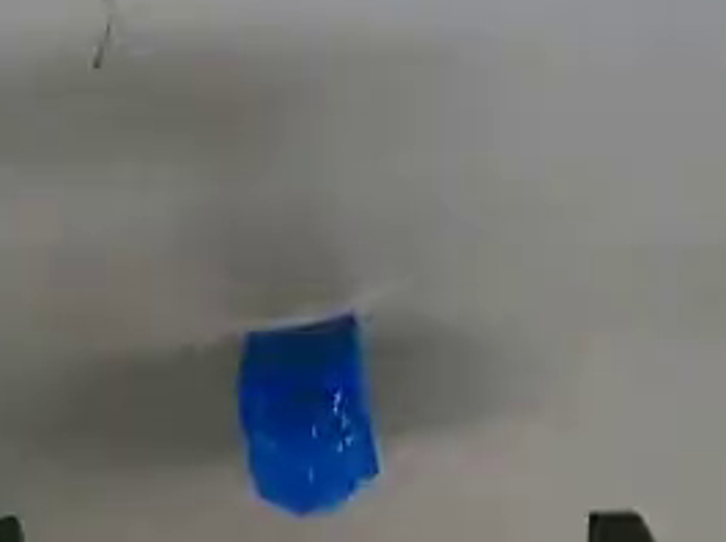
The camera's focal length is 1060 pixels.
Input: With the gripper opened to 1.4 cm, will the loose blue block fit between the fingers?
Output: nope
